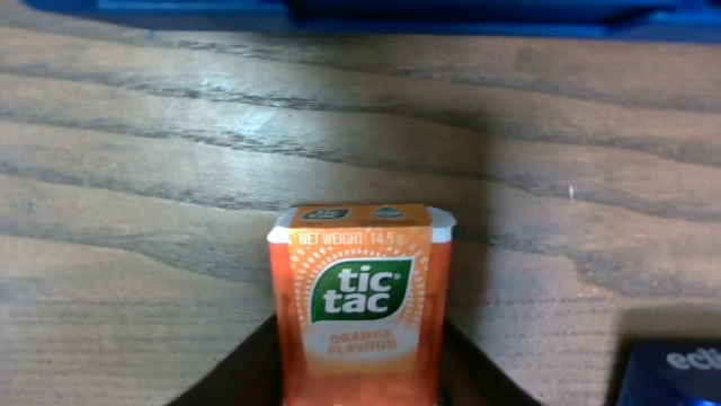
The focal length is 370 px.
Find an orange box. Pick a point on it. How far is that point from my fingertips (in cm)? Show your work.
Where the fingertips would meet: at (353, 339), depth ≈ 9.6 cm
Orange box: at (362, 255), depth ≈ 7.2 cm
Ahead = object depth - fingertip depth = 7.2 - 9.6 = -2.4 cm
Right of the fingertips ≈ 0.2 cm
Down from the fingertips ≈ -2.6 cm
Distance = √(ahead² + right² + down²) = √((-2.4)² + 0.2² + (-2.6)²) = 3.5 cm
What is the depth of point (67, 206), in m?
0.087
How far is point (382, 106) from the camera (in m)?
0.080
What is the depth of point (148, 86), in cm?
7.9
